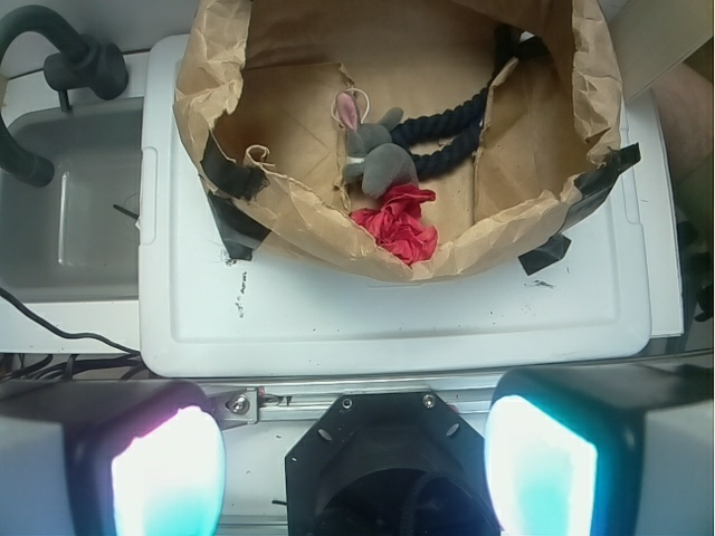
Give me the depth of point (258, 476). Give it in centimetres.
28.9 cm

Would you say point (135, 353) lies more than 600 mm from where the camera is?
No

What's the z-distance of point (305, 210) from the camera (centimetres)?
18.1 cm

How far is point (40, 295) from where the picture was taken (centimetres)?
33.5 cm

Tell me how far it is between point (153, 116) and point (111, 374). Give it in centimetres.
23.0 cm

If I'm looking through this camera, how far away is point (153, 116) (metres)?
0.309 m

